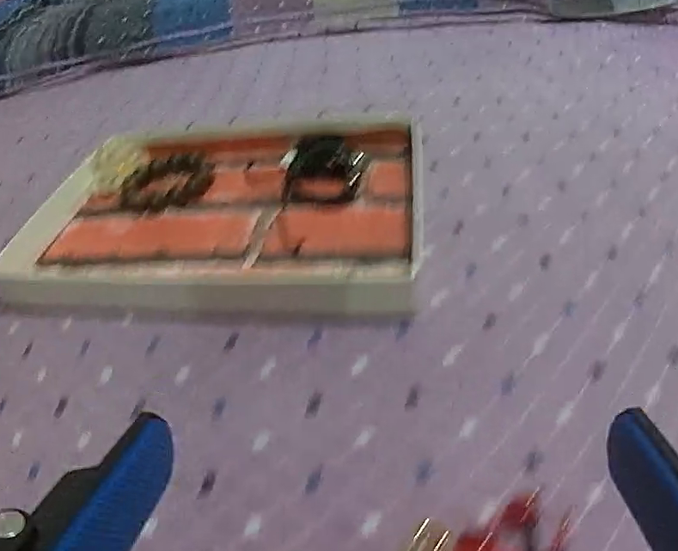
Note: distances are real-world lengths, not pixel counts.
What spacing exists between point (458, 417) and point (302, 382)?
8.9cm

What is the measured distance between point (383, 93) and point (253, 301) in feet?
1.385

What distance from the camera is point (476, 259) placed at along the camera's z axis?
36.7 cm

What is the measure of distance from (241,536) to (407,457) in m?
0.090

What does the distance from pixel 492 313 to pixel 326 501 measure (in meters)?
0.159

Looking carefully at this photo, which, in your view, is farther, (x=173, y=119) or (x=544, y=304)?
(x=173, y=119)

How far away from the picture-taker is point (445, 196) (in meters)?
0.437

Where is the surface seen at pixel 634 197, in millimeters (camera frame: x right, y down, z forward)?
(255, -67, 405)

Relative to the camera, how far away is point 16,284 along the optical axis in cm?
35.3

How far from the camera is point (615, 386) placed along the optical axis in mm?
262

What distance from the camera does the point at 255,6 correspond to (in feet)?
3.093

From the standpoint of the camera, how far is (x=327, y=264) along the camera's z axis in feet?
1.230

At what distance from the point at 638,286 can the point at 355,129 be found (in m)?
0.302

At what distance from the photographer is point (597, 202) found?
40.5 cm

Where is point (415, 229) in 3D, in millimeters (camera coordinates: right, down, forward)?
(50, -30, 343)

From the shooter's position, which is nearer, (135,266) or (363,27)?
(135,266)

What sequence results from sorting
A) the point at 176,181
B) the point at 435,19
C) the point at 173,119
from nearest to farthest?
the point at 176,181, the point at 173,119, the point at 435,19

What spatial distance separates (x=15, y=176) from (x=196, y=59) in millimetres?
455

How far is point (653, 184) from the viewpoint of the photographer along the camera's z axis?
41.8cm

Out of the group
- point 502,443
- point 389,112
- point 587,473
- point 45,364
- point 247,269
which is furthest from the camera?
point 389,112

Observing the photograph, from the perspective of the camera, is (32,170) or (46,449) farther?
(32,170)

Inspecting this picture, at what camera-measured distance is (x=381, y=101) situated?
24.26 inches

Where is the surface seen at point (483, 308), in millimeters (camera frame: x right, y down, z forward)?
(91, 21, 328)
